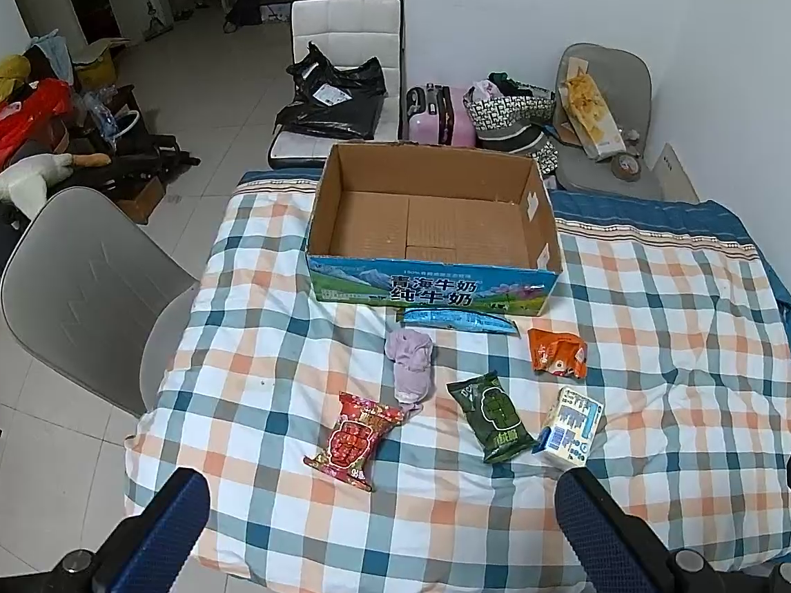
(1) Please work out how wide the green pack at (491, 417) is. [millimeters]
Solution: 60 millimeters.
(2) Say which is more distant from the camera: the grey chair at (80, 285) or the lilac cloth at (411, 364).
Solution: The grey chair.
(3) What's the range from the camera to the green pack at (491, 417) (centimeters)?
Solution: 49 centimeters.
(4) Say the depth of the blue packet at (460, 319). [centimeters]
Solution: 57 centimeters.
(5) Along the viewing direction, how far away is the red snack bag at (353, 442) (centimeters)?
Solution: 48 centimeters.
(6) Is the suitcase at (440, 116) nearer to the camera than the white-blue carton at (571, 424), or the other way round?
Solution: The white-blue carton.
